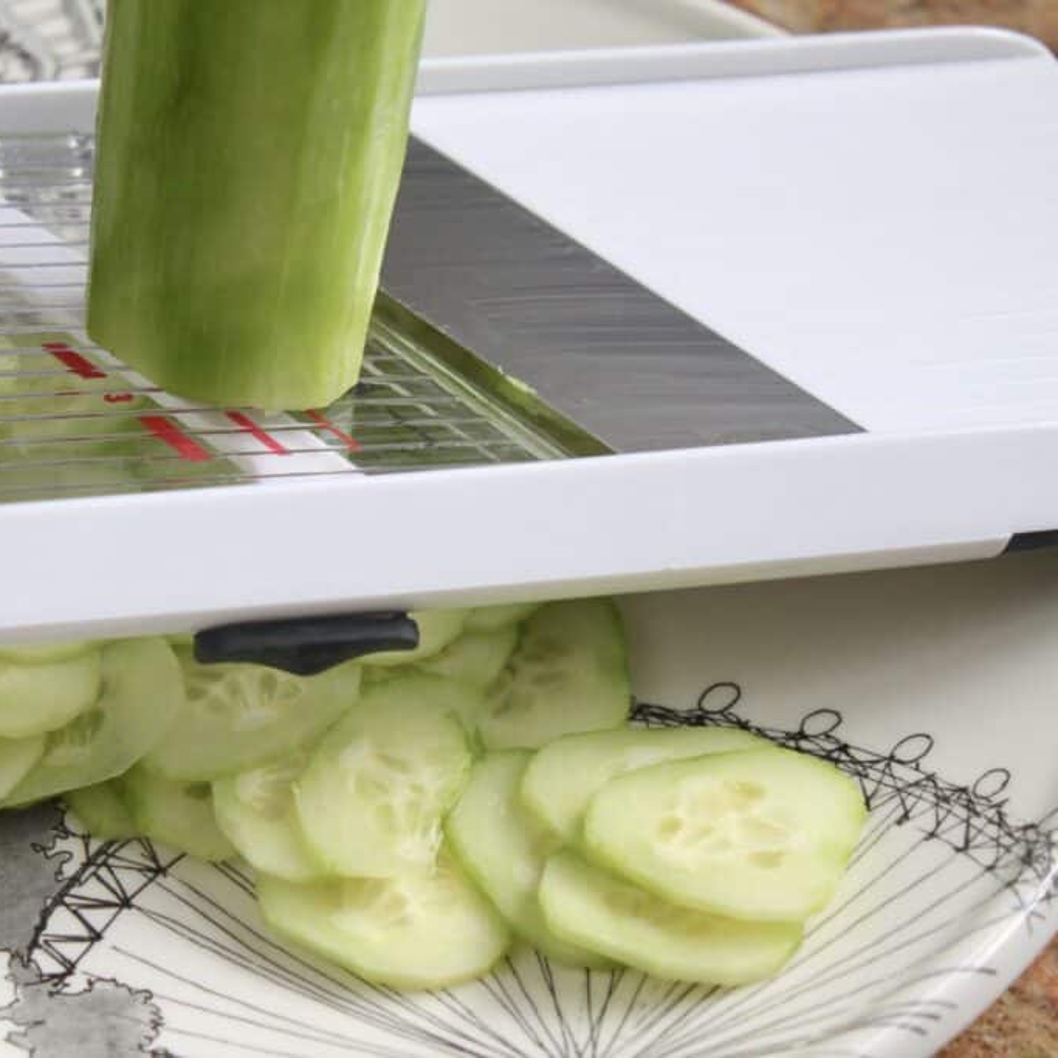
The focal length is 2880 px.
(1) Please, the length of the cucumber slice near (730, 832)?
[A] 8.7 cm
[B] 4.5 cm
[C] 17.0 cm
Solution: B
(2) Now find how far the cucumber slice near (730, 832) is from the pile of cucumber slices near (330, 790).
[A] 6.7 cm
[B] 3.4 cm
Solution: A
